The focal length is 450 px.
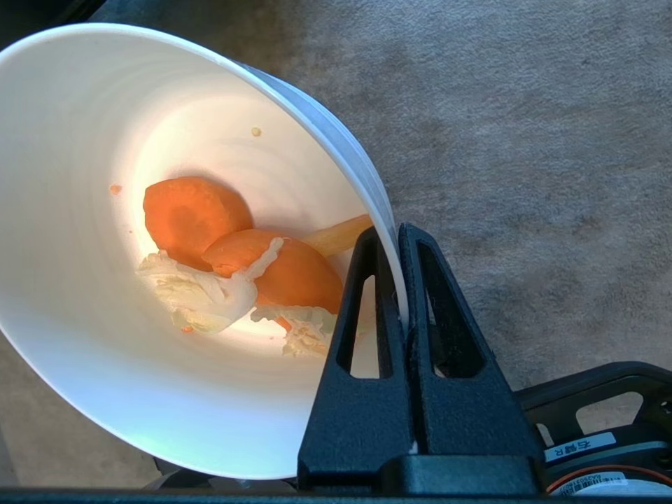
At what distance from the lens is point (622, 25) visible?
0.589 m

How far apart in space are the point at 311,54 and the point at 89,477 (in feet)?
3.325

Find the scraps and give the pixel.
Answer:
(224, 259)

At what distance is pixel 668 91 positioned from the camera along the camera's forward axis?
1.994 ft

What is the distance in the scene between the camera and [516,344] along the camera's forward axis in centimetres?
75.3

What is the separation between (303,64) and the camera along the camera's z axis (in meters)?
0.699

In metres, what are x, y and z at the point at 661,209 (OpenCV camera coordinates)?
(0.494, -0.064, 0.654)

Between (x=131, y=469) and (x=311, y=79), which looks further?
(x=131, y=469)

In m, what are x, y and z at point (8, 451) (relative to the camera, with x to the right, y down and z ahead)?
(-0.755, 0.462, 1.073)

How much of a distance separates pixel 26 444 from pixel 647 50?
1416 millimetres

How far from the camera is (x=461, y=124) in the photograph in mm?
681

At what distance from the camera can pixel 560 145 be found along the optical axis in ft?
2.166

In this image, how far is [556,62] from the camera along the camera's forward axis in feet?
2.027

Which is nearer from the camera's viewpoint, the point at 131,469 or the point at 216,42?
the point at 216,42

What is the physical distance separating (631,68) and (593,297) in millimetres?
344

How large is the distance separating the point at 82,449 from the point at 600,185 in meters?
1.159

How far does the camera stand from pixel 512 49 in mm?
623
